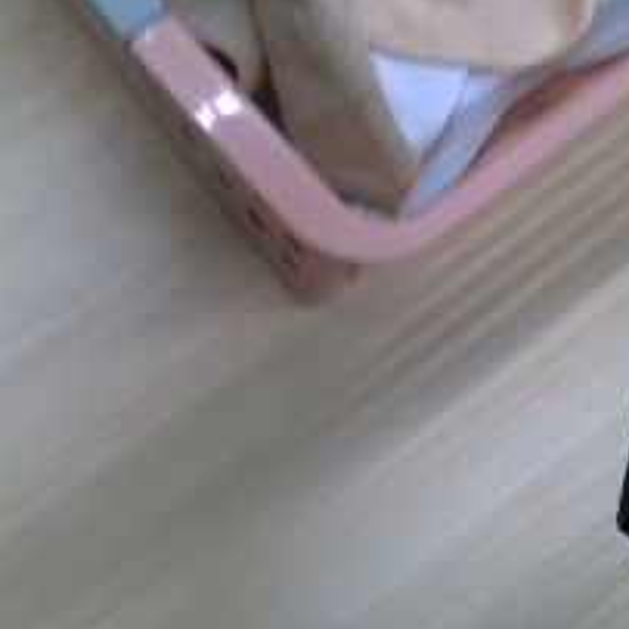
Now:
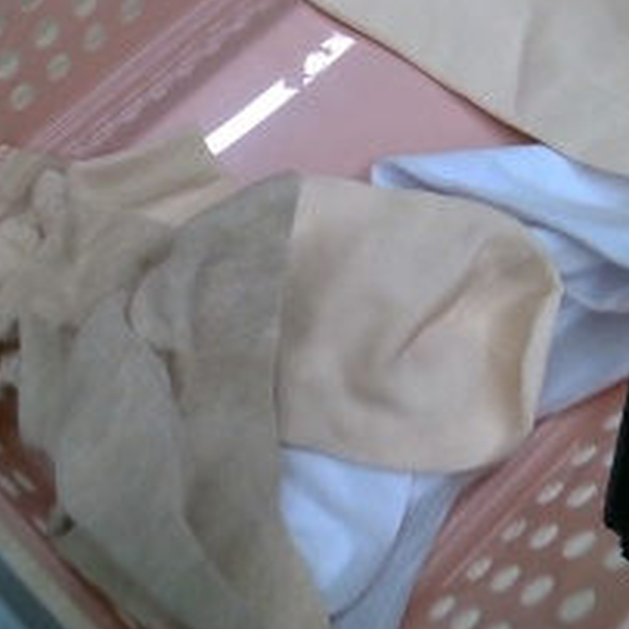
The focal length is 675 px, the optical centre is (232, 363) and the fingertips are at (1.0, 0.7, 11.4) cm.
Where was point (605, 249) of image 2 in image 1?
out of view
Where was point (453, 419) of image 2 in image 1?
[513, 12]
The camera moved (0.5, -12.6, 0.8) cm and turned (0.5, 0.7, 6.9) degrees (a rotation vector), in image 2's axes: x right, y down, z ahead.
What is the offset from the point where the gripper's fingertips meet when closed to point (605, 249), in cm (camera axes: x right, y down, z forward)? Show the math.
Same point in image 1: out of view, so can't triangulate
Depth ≈ 18.3 cm
Right of the camera = (x - centre x) * depth / focal length = (605 - 232) * 18.3 / 675 = 10.1 cm
Down from the camera = (y - centre y) * depth / focal length = (249 - 363) * 18.3 / 675 = -3.1 cm
Offset = (right, down, depth) - fingertips = (10.1, -3.1, 18.3) - (1.0, 0.7, 11.4) = (9.1, -3.8, 6.9) cm
Is that point where the fingertips would close? no
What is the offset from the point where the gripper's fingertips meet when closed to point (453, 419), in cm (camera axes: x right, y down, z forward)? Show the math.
Same point in image 1: (513, 12)
Lens distortion: small
Corrected for the turn = (513, 12) rotated by (-0.5, -0.7, -6.9) degrees = (459, -9)
Parallax in y = -9 - 419 = -428 px
Pixels from centre = -9 - 363 = -372 px
Depth = (focal length * move down - pixels from centre * move ahead) / parallax = (675 * (-12.6) - (-372) * 0.8) / (-428) = (-8505 - (-297.6)) / (-428) = -8207.4 / (-428) = 19.2 cm
Right of the camera = (x - centre x) * depth / focal length = (453 - 232) * 19.2 / 675 = 6.3 cm
Down from the camera = (y - centre y) * depth / focal length = (419 - 363) * 19.2 / 675 = 1.6 cm
Offset = (right, down, depth) - fingertips = (6.3, 1.6, 19.2) - (1.0, 0.7, 11.4) = (5.3, 0.9, 7.8) cm
Is that point where the fingertips would close? no
